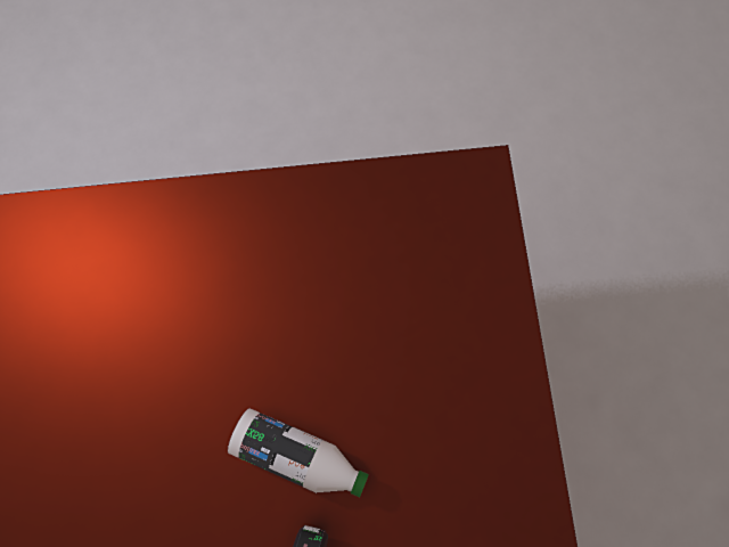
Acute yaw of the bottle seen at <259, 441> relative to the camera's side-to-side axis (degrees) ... 22°
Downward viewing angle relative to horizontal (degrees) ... 74°
